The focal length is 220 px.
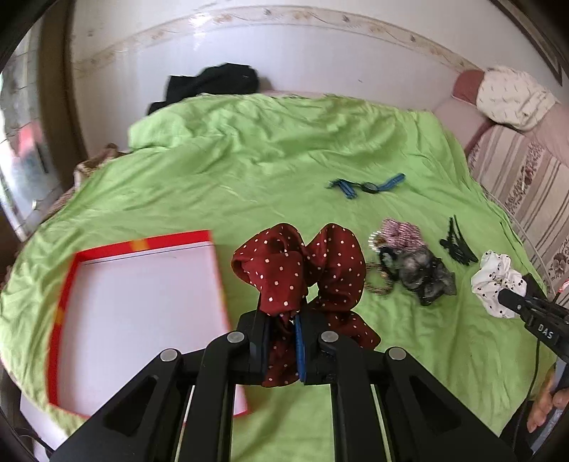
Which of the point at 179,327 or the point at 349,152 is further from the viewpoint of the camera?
the point at 349,152

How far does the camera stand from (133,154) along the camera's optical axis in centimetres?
52.2

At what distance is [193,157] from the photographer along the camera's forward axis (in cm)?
51.0

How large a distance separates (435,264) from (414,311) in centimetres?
8.1

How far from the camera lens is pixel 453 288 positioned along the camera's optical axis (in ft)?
0.781

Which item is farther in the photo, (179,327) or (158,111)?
(158,111)

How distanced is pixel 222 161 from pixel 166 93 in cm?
40.6

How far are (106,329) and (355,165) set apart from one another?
0.642 metres

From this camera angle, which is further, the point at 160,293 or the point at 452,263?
the point at 452,263

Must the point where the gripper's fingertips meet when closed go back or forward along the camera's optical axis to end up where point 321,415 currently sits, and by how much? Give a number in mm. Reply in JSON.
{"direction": "forward", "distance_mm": 35}

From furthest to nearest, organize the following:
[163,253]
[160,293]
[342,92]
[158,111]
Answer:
1. [342,92]
2. [158,111]
3. [163,253]
4. [160,293]

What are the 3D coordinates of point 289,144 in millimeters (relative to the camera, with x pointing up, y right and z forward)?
(248, 18, 547)

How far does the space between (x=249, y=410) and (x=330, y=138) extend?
60.1 centimetres

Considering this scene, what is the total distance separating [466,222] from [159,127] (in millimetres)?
912

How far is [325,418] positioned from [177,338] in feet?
0.611

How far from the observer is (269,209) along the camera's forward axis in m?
0.415

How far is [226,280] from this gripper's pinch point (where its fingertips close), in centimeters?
18.2

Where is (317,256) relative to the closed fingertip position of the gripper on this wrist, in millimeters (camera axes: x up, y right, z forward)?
(25, 17, -22)

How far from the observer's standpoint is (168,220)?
0.375 metres

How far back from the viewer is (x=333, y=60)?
24.71 inches

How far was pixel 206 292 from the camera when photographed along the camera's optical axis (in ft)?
0.885

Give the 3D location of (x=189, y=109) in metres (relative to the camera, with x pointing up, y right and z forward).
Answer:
(0.385, -0.281, 0.535)

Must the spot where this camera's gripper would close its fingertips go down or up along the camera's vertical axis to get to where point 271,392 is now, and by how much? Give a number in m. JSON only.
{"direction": "down", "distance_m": 0.125}

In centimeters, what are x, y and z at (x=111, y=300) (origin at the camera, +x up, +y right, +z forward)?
(-8.9, -24.3, 23.2)

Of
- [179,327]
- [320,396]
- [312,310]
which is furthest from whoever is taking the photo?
[179,327]

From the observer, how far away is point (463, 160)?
0.532m

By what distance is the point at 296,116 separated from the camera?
53.2 cm
